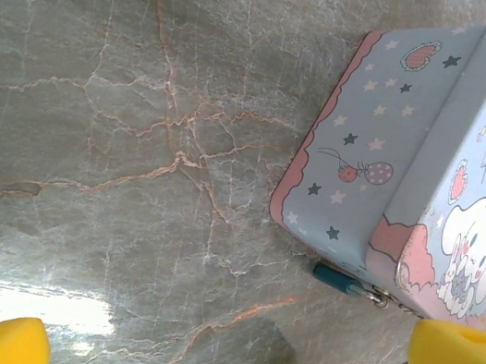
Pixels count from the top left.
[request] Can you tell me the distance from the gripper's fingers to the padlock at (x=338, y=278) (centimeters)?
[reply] 15.1 cm
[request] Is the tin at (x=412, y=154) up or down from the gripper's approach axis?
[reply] up
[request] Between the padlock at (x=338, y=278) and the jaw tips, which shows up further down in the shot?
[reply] the jaw tips
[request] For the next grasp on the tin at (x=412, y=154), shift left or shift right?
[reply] right
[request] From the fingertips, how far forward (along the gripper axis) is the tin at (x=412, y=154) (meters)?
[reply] 0.078 m
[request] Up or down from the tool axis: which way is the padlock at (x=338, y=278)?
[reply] down
